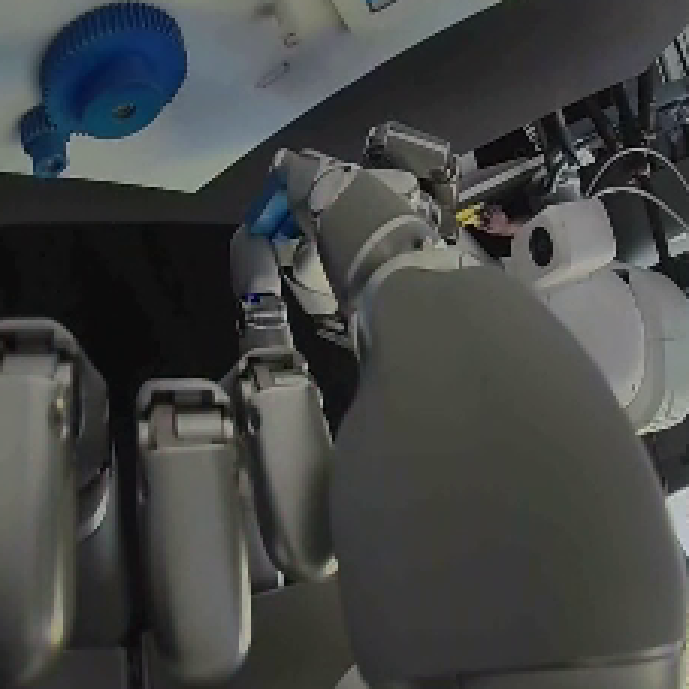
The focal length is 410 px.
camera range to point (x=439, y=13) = 206 mm
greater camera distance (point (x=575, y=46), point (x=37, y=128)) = Point (x=575, y=46)
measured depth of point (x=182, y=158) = 250 mm
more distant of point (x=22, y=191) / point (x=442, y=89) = Point (x=442, y=89)
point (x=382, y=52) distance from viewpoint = 232 mm
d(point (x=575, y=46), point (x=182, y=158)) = 373 mm
